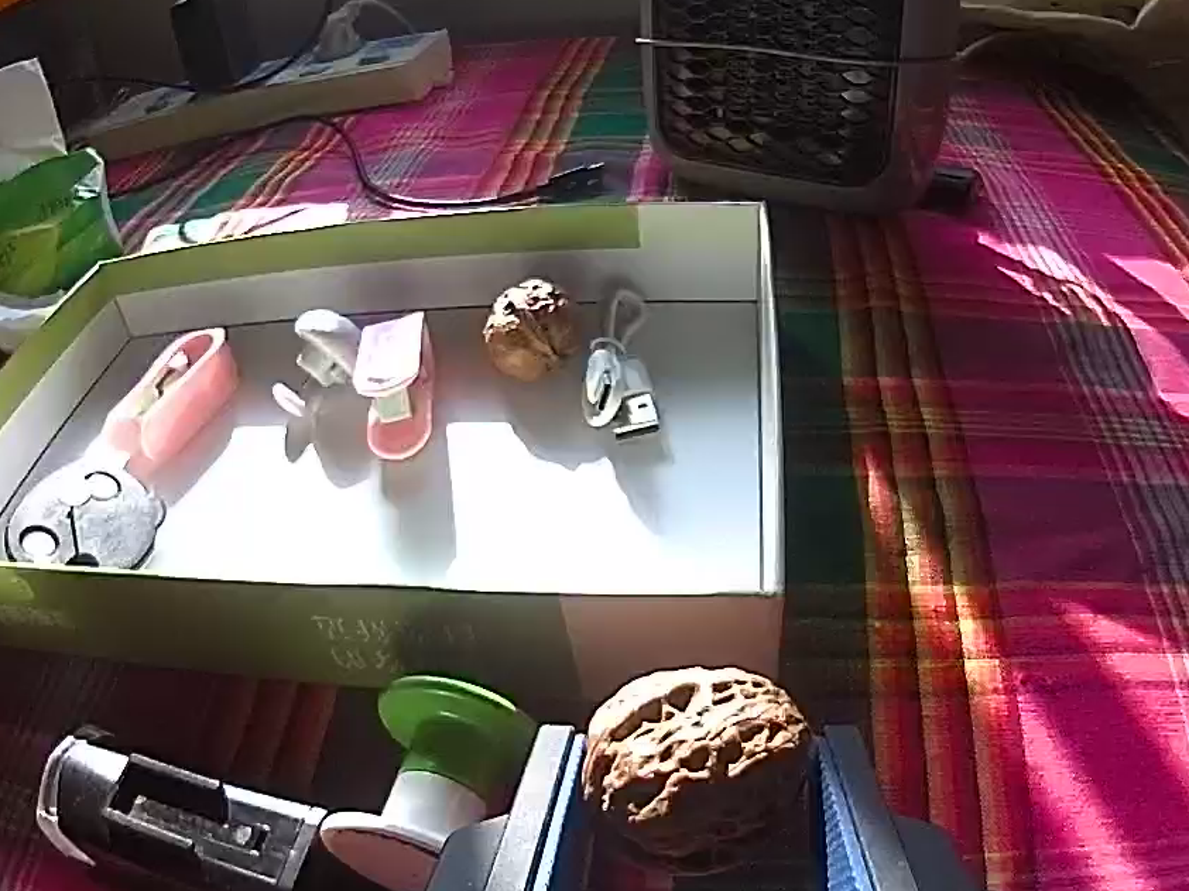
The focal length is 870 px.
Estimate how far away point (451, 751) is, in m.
0.138
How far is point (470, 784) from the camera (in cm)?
13.7
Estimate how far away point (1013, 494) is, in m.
0.208
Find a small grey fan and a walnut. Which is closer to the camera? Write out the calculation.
Small grey fan: at (795, 33), depth ≈ 25.8 cm
Walnut: at (699, 767), depth ≈ 10.2 cm
Comparison: 10.2 < 25.8
Answer: walnut
